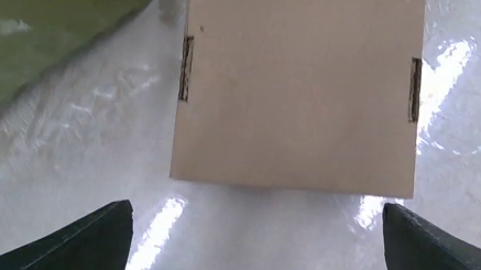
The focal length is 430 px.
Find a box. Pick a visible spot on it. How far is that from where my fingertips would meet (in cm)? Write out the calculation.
Where the fingertips would meet: at (255, 212), depth ≈ 14.8 cm
Box: at (299, 87), depth ≈ 19.5 cm
Forward = object depth − fingertip depth = 19.5 − 14.8 = 4.7 cm
Right of the fingertips ≈ 1.8 cm
Down from the fingertips ≈ -4.9 cm
Total distance = √(forward² + right² + down²) = √(4.7² + 1.8² + (-4.9)²) = 7.0 cm
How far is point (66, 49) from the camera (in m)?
0.216
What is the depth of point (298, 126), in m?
0.195
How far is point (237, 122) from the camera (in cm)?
19.4
